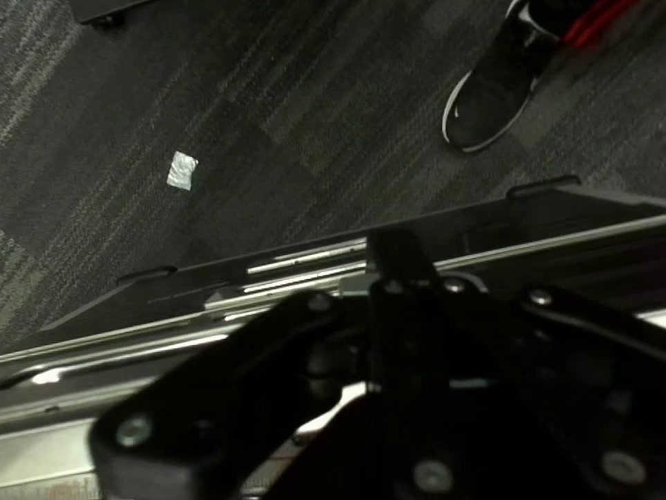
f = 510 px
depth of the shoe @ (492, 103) About 86.0 centimeters.
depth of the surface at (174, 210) About 97.7 centimeters.
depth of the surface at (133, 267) About 100.7 centimeters.
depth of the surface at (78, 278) About 102.1 centimeters.
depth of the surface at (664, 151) About 88.7 centimeters.
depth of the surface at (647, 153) About 88.9 centimeters.
